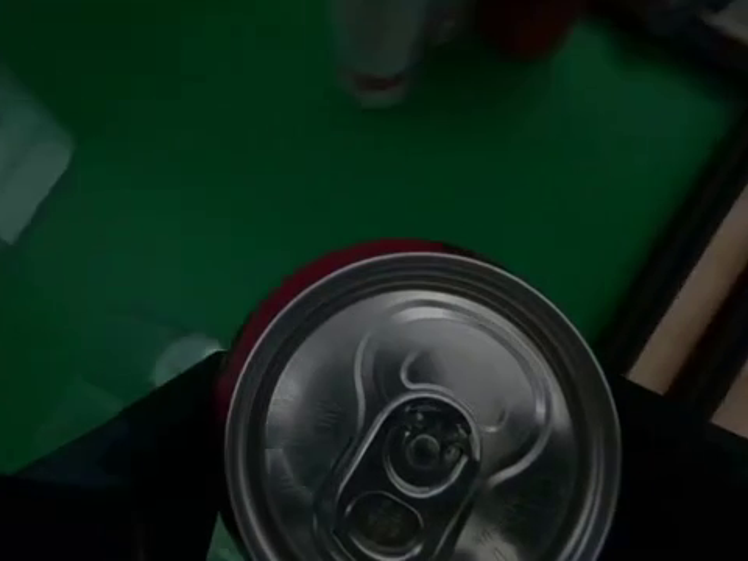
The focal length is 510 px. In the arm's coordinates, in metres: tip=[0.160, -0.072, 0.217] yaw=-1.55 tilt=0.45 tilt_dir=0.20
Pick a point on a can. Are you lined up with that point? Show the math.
Can: pixel (421, 413)
Spot straight below the gripper: (382, 368)
Gap right in the picture ≈ 0.004 m
Gap up in the picture ≈ -0.001 m
Picture right, in the arm's axes = (cos(yaw), sin(yaw)) = (cos(-1.55), sin(-1.55)) = (0.021, -1.000)
Picture up, in the arm's axes = (-sin(yaw), cos(yaw)) = (1.000, 0.021)
Move = gap right * picture right + gap up * picture up = 0.004 * (0.021, -1.000) + (-0.001) * (1.000, 0.021) = (-0.001, -0.004) m
Goal = tip + move = (0.160, -0.072) + (-0.001, -0.004) = (0.159, -0.076) m
Length of the move = sqrt((-0.001)^2 + (-0.004)^2) = 0.004 m
Lined up (within 0.02 m)? 0.004 < 0.02, so yes
